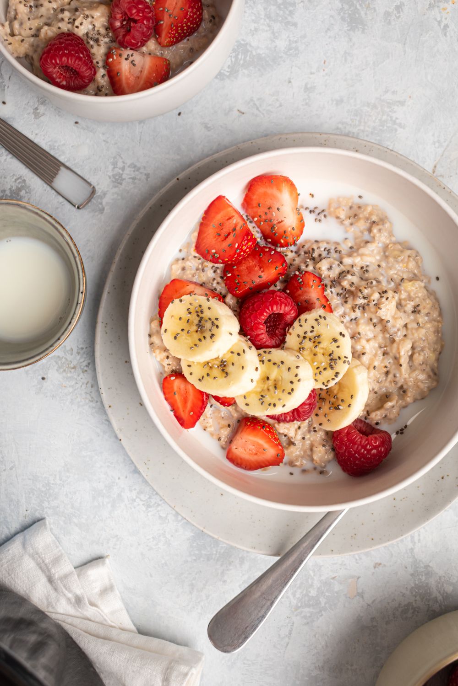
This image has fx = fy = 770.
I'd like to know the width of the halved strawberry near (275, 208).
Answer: 2.4 cm
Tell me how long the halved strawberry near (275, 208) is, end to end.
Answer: 3.7 cm
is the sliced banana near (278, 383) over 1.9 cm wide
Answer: yes
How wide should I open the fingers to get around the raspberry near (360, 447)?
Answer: 2.5 cm
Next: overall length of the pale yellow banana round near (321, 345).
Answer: 3.6 cm
